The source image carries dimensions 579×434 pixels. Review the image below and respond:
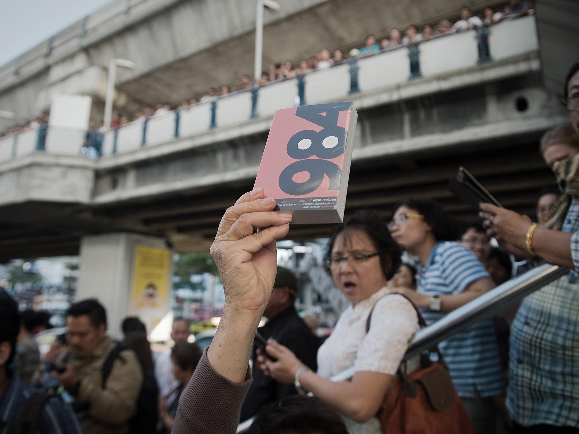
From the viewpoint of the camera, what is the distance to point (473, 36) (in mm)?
6959

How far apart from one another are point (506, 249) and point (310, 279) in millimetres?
25542

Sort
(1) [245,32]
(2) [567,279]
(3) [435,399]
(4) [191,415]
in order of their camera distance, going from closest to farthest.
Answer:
(4) [191,415], (3) [435,399], (2) [567,279], (1) [245,32]

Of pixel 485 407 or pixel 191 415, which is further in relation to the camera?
pixel 485 407

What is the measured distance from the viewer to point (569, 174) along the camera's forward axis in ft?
6.25

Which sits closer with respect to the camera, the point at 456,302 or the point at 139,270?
the point at 456,302

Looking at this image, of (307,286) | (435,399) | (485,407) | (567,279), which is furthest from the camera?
(307,286)

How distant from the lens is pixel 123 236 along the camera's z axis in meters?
13.8

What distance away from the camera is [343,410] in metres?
1.57

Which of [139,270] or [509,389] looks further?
[139,270]

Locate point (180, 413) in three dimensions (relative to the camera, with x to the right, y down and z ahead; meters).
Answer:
(-0.27, 0.48, 1.05)

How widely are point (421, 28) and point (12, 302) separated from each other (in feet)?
42.9

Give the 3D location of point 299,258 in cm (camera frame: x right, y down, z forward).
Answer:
(67, 293, 3030)

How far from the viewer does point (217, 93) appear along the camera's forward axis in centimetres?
1514

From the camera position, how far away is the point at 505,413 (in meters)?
2.52

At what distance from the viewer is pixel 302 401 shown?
4.94ft

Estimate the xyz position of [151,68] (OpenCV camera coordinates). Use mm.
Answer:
(-4832, -5228, 14699)

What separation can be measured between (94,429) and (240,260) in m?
2.71

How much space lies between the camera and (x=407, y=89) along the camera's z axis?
23.8 ft

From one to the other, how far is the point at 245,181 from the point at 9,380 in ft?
24.3

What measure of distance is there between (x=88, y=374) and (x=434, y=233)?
279cm

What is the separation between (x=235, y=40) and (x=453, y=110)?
842 cm

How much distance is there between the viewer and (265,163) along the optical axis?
1.21m
